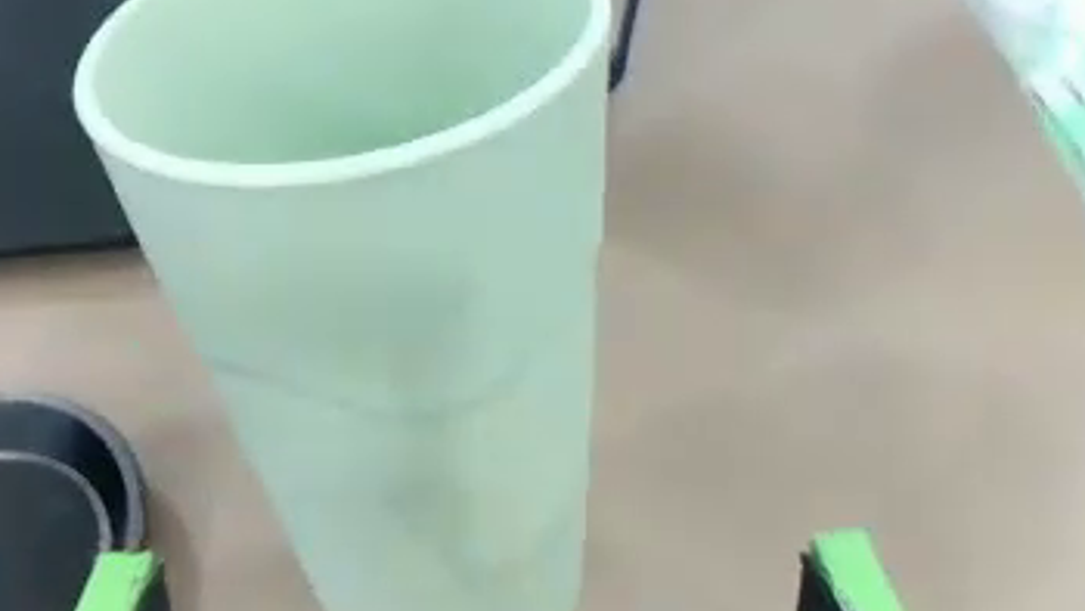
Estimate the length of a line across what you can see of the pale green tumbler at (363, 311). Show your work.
Real span ~ 7.3 cm
Edge pixels: (216, 383), (604, 195)
Span in the image = sqrt((604 - 216)**2 + (383 - 195)**2) = 431 px
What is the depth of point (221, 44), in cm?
21.0
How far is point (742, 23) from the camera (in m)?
0.48
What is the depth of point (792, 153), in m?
0.40
